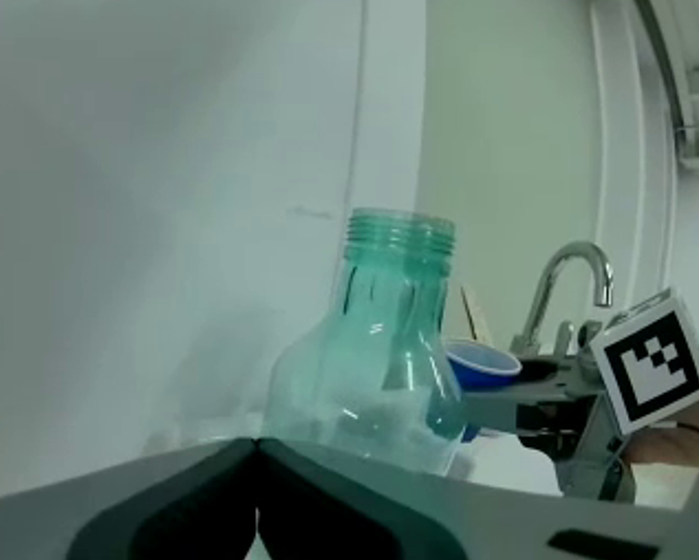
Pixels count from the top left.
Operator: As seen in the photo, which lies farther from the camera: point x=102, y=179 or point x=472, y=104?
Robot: Point x=472, y=104
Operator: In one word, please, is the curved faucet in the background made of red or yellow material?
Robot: Silver
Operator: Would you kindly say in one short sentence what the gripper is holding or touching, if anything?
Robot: The gripper's fingers are closed together, and it doesn't appear to be holding anything.
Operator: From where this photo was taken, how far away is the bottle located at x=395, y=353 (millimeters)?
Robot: 195 millimetres
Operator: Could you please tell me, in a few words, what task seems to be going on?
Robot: Handling items near a sink
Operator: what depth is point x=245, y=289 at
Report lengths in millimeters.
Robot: 272 millimetres
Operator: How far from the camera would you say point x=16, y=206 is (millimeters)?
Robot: 150 millimetres
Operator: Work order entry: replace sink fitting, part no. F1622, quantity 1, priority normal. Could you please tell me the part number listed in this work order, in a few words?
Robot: Part no. F1622
